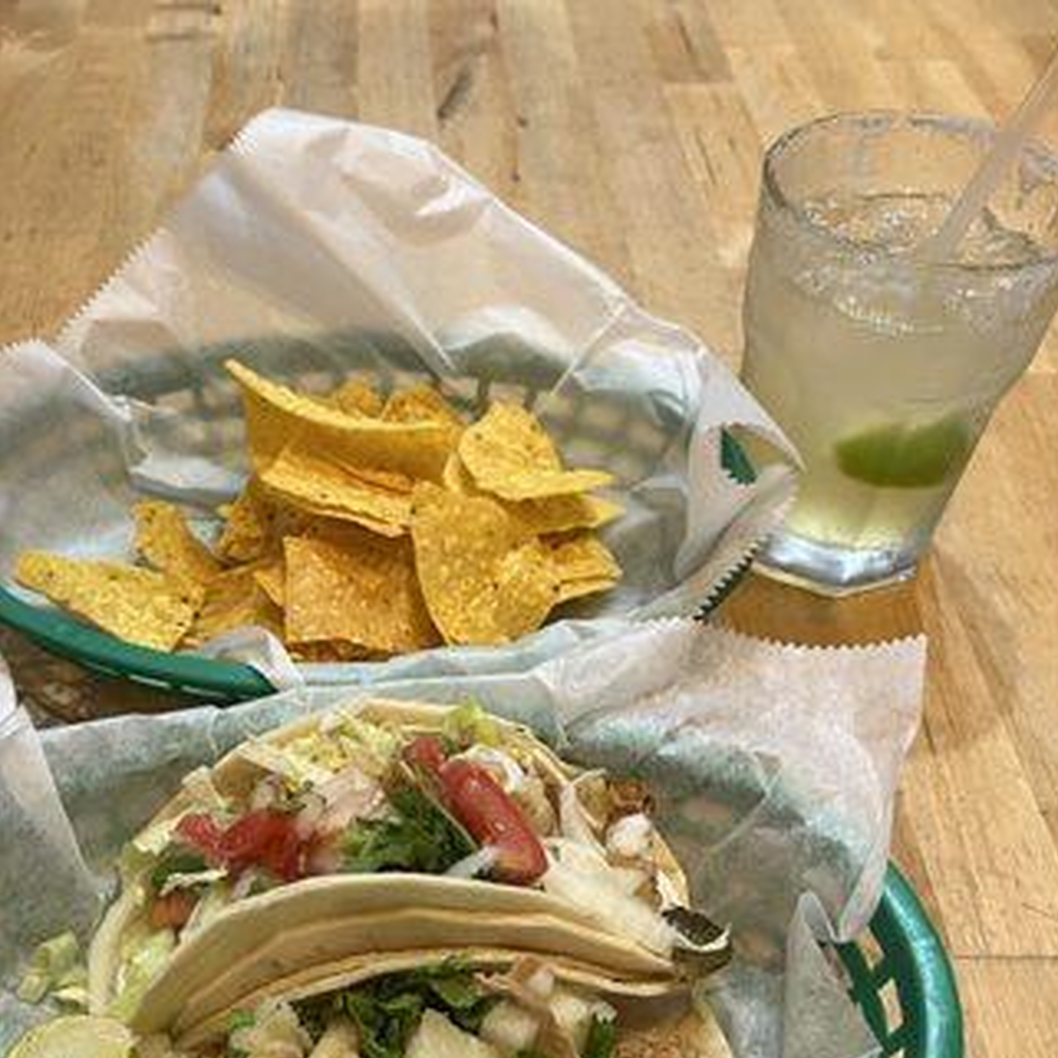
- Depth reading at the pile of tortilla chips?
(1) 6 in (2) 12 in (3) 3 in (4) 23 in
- 4
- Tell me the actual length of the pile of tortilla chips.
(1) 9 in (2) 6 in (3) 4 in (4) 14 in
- 2
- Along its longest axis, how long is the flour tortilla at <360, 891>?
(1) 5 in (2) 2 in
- 1
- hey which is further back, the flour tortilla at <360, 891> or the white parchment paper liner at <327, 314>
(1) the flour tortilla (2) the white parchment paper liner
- 2
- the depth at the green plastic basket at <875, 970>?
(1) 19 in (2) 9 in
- 1
